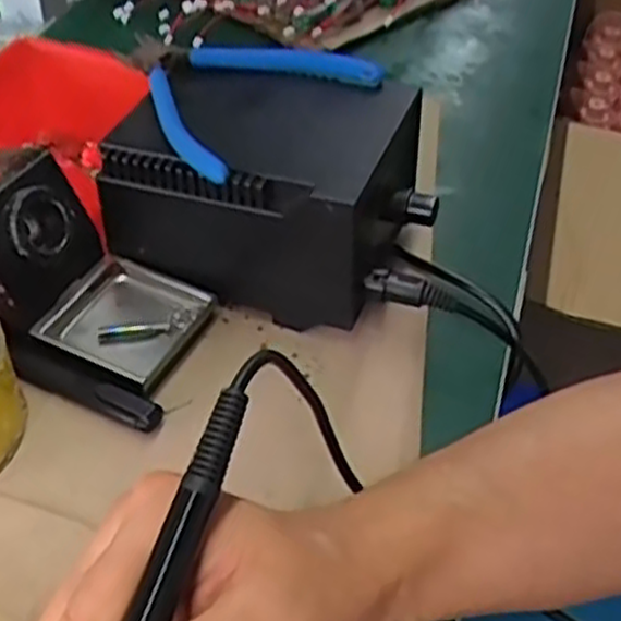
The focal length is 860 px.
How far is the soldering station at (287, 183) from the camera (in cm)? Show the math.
Opposite edges: (102, 203), (437, 203)
Real size across the line of sight: about 17.8 cm
Apparent size = 437 - 102 = 335 px
Distance = focal length * real size / apparent size = 860 * 17.8 / 335 = 45.7 cm
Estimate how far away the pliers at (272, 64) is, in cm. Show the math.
Opposite edges: (128, 58), (383, 80)
Real size across the line of sight: about 13.5 cm
Apparent size = sqrt((383 - 128)^2 + (80 - 58)^2) = 256 px
Distance = focal length * real size / apparent size = 860 * 13.5 / 256 = 45.4 cm
